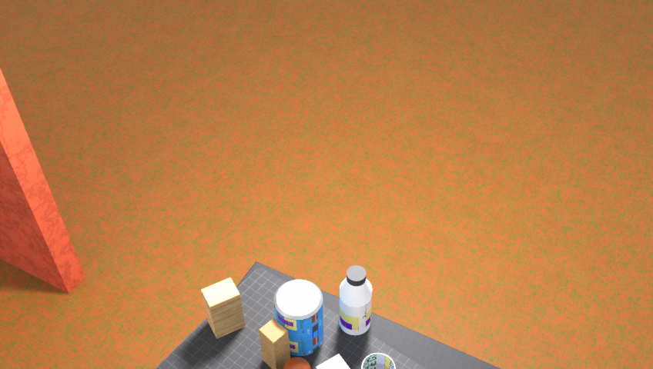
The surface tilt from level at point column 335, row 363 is 0 deg.
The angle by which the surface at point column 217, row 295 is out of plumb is 90 deg.
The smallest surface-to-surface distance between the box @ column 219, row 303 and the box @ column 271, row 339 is 2.7 in.
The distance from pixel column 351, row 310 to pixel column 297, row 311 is 3.8 in.
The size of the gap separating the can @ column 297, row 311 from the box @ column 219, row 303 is 2.2 in.
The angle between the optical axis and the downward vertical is 44 deg.
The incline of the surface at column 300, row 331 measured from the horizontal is 90 deg.
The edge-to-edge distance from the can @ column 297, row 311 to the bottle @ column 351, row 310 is 1.2 in.
